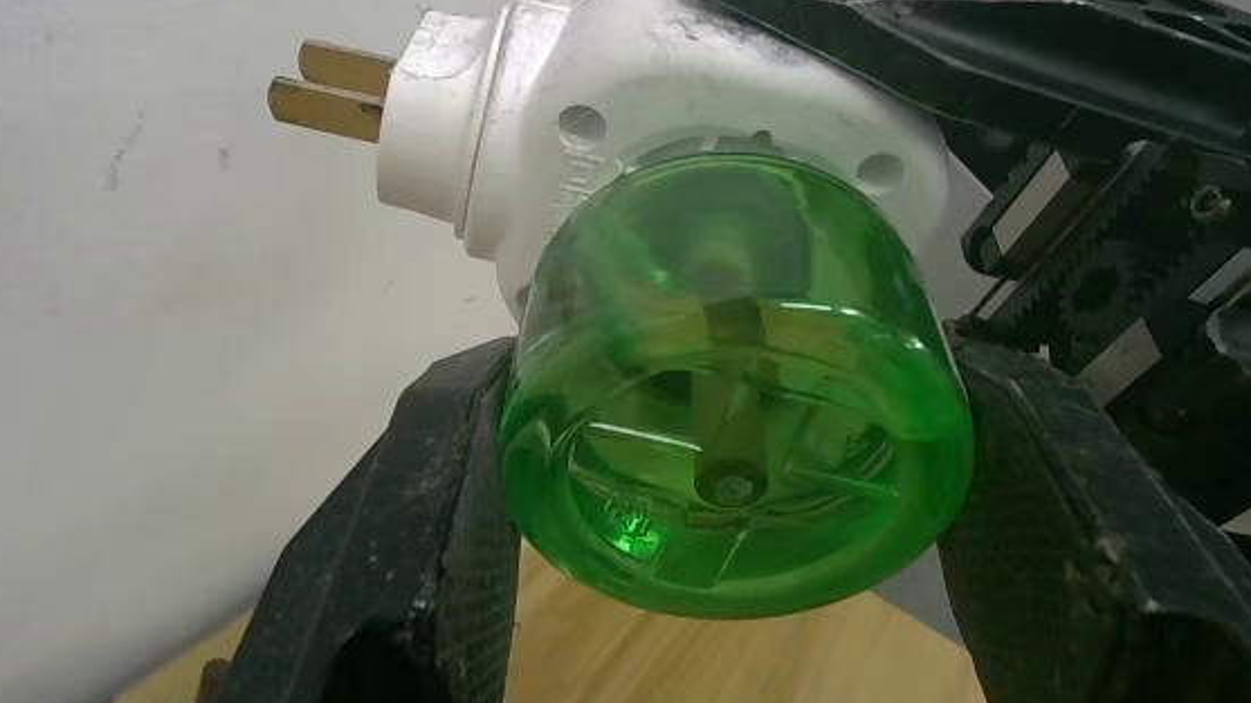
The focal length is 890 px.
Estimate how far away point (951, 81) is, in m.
0.088
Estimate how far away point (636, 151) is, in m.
0.096
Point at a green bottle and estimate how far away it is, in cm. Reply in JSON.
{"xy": [735, 434], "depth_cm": 7.6}
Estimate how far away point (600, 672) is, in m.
0.341
